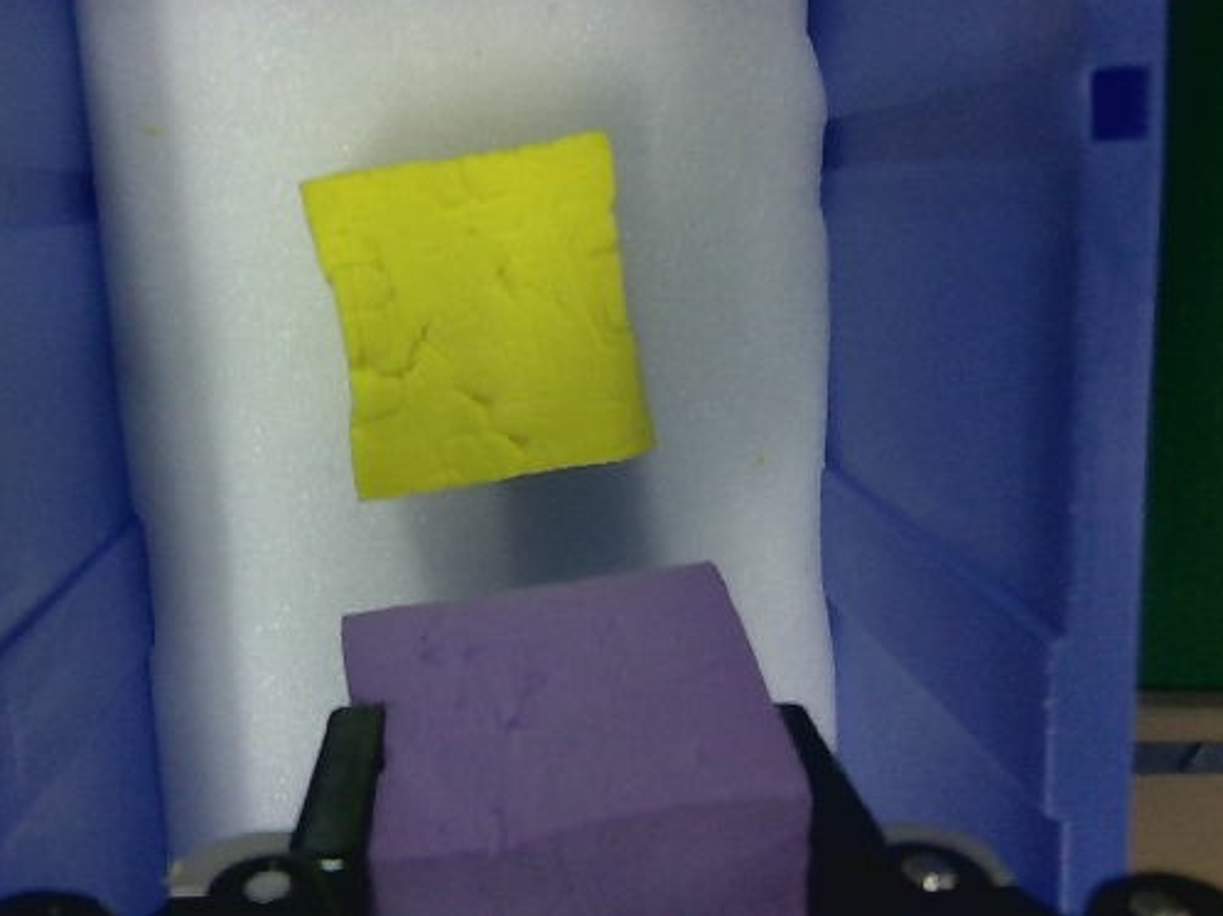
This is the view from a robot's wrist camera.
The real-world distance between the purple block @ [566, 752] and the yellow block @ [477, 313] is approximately 9.2 centimeters.
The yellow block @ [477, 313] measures 5.3 centimeters across.
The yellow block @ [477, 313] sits 21.2 centimeters from the camera.
